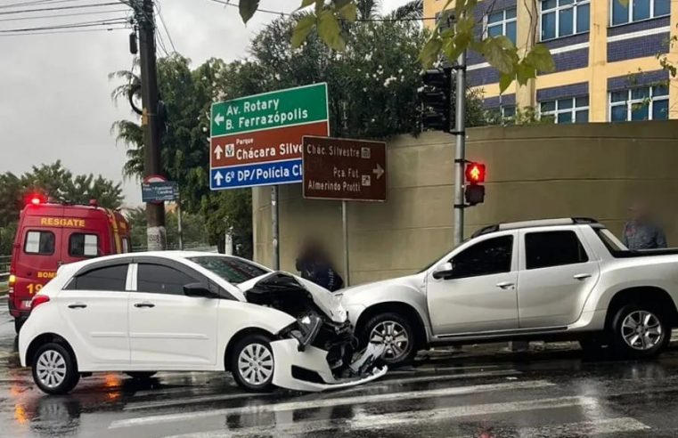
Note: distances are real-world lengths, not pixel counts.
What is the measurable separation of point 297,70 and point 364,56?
183 centimetres

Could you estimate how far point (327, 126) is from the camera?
12914 millimetres

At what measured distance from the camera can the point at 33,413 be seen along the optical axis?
7613mm

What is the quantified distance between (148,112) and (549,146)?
7919 mm

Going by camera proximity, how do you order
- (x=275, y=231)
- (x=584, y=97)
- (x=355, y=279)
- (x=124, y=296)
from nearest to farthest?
(x=124, y=296) → (x=275, y=231) → (x=355, y=279) → (x=584, y=97)

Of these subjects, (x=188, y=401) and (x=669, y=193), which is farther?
(x=669, y=193)

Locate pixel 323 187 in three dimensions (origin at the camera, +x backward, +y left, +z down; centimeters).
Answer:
(-1252, 26, -54)

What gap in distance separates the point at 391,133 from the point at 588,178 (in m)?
4.19

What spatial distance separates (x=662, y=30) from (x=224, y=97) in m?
16.1

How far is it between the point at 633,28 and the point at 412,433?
24515mm

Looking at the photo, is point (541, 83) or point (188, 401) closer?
point (188, 401)

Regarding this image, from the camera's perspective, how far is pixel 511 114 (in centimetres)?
2772

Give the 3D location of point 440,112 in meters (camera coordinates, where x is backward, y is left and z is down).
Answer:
(-12.34, -1.71, -1.80)

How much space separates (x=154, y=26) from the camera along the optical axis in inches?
551

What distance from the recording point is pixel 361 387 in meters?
7.98

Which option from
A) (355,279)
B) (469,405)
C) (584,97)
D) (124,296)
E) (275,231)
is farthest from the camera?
(584,97)

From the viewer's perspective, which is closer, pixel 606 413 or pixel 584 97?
pixel 606 413

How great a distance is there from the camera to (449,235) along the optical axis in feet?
49.3

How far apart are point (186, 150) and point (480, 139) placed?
2043cm

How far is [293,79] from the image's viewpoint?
17516mm

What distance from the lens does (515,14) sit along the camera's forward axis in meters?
29.7

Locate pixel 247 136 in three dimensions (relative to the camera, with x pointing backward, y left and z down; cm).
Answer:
(-1385, 174, -156)

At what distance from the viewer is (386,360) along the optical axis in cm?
917
